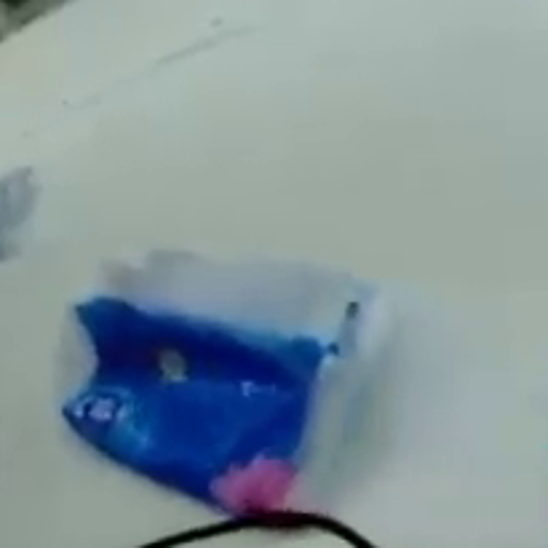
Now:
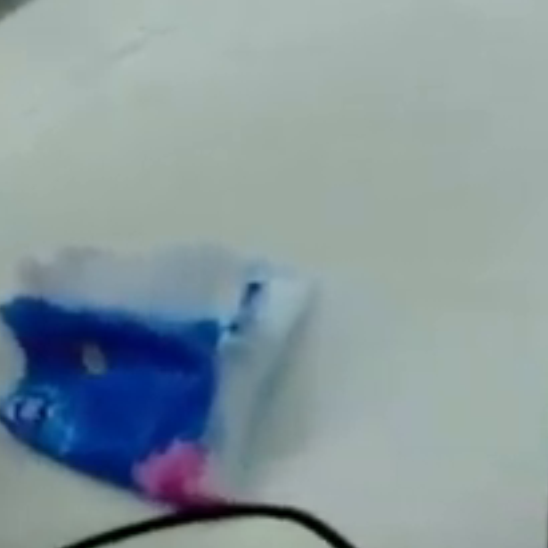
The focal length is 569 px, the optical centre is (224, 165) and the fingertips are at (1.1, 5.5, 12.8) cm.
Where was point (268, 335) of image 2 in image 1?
[363, 356]
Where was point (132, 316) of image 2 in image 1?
[221, 327]
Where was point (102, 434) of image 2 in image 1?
[178, 442]
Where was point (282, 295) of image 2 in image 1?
[377, 316]
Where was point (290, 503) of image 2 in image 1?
[330, 515]
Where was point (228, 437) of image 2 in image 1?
[318, 456]
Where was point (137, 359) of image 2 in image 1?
[221, 370]
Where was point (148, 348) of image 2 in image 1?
[235, 360]
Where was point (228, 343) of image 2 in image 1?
[329, 365]
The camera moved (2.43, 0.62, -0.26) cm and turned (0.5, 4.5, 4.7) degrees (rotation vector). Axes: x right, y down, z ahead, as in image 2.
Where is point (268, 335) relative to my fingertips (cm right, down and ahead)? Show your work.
Same point in image 1: (363, 356)
Lens distortion: too large to triangulate
Estimated depth: about 20.0 cm
Right of the camera: about 1.6 cm
Down from the camera: about 6.2 cm
From the fingertips = (right, down, depth) - fingertips = (1.6, 6.2, 20.0) - (1.1, 5.5, 12.8) = (0.5, 0.7, 7.2) cm
Would closing now pinch that exact spot? no
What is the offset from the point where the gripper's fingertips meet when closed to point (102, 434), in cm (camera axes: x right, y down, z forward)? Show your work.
Same point in image 1: (178, 442)
Lens distortion: too large to triangulate
Estimated depth: about 20.7 cm
Right of the camera: about -4.9 cm
Down from the camera: about 10.9 cm
From the fingertips = (right, down, depth) - fingertips = (-4.9, 10.9, 20.7) - (1.1, 5.5, 12.8) = (-6.0, 5.4, 7.9) cm
Would closing now pinch that exact spot? no
